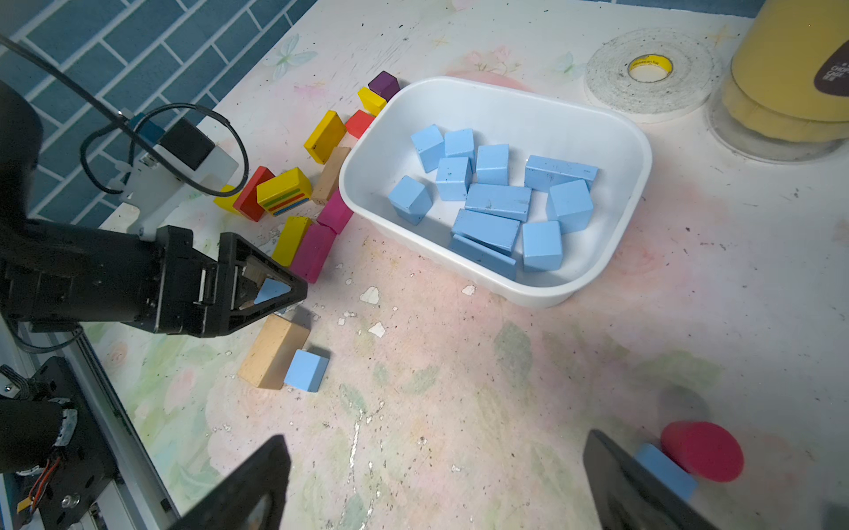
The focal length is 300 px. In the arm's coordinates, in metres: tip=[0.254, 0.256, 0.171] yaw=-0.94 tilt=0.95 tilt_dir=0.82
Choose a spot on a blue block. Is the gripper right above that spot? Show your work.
Blue block: pixel (570, 203)
Going straight down, the gripper lands at: (480, 439)
Offset right in the picture: about 0.092 m
Offset up in the picture: about 0.170 m
Picture right, in the arm's axes = (cos(yaw), sin(yaw)) = (cos(-0.94), sin(-0.94)) = (0.590, -0.808)
Picture up, in the arm's axes = (-sin(yaw), cos(yaw)) = (0.808, 0.590)
Move = offset right * picture right + offset up * picture up = 0.092 * (0.590, -0.808) + 0.170 * (0.808, 0.590) = (0.192, 0.026) m
New position = tip + move = (0.254, 0.256) + (0.192, 0.026) = (0.446, 0.282) m
Length of the move = sqrt(0.192^2 + 0.026^2) = 0.194 m
Lined up (within 0.02 m)? 0.194 >= 0.02, so no
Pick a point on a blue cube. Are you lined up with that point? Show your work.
Blue cube: pixel (429, 142)
Going straight down, the gripper lands at: (480, 439)
Offset right in the picture: about -0.034 m
Offset up in the picture: about 0.270 m
Picture right, in the arm's axes = (cos(yaw), sin(yaw)) = (cos(-0.94), sin(-0.94)) = (0.590, -0.808)
Picture up, in the arm's axes = (-sin(yaw), cos(yaw)) = (0.808, 0.590)
Move = offset right * picture right + offset up * picture up = -0.034 * (0.590, -0.808) + 0.270 * (0.808, 0.590) = (0.198, 0.187) m
New position = tip + move = (0.254, 0.256) + (0.198, 0.187) = (0.452, 0.443) m
Length of the move = sqrt(0.198^2 + 0.187^2) = 0.272 m
Lined up (within 0.02 m)? 0.272 >= 0.02, so no
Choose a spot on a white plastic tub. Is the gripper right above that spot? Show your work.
White plastic tub: pixel (546, 127)
Going straight down, the gripper lands at: (480, 439)
Offset right in the picture: about 0.083 m
Offset up in the picture: about 0.248 m
Picture right, in the arm's axes = (cos(yaw), sin(yaw)) = (cos(-0.94), sin(-0.94)) = (0.590, -0.808)
Picture up, in the arm's axes = (-sin(yaw), cos(yaw)) = (0.808, 0.590)
Move = offset right * picture right + offset up * picture up = 0.083 * (0.590, -0.808) + 0.248 * (0.808, 0.590) = (0.249, 0.079) m
New position = tip + move = (0.254, 0.256) + (0.249, 0.079) = (0.503, 0.335) m
Length of the move = sqrt(0.249^2 + 0.079^2) = 0.261 m
Lined up (within 0.02 m)? 0.261 >= 0.02, so no
